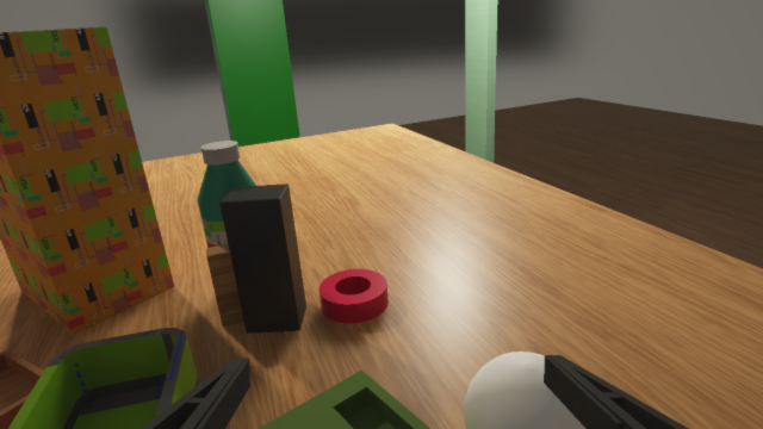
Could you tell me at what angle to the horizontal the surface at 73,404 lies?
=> Approx. 90 deg
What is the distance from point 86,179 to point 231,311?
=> Approx. 0.163 metres
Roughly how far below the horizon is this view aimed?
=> Approx. 22 deg
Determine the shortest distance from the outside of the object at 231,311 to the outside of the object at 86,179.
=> Approx. 0.088 metres
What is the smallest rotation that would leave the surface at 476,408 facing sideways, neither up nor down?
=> Approx. 26 deg
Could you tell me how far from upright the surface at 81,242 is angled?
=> Approx. 0 deg
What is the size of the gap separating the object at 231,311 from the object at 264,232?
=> Approx. 0.006 metres
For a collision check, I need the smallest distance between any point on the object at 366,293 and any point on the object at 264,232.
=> Approx. 0.013 metres
